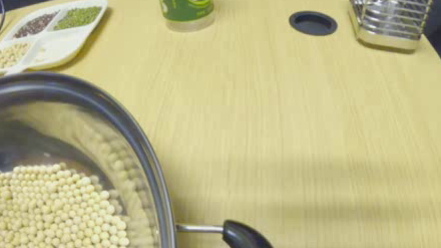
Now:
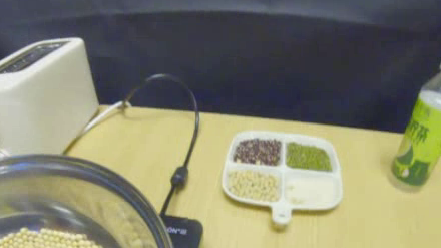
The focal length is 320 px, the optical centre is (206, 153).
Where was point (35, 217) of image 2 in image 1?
[3, 155]
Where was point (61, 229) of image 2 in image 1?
[35, 162]
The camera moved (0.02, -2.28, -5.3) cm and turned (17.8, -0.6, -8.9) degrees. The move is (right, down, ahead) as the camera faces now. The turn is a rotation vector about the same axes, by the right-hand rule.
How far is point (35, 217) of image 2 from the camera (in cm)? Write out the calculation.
In image 1: (3, 155)
Lens distortion: too large to triangulate
Depth by eye ≈ 27.4 cm
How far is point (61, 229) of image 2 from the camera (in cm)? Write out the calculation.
In image 1: (35, 162)
Lens distortion: too large to triangulate
Depth by eye ≈ 27.3 cm
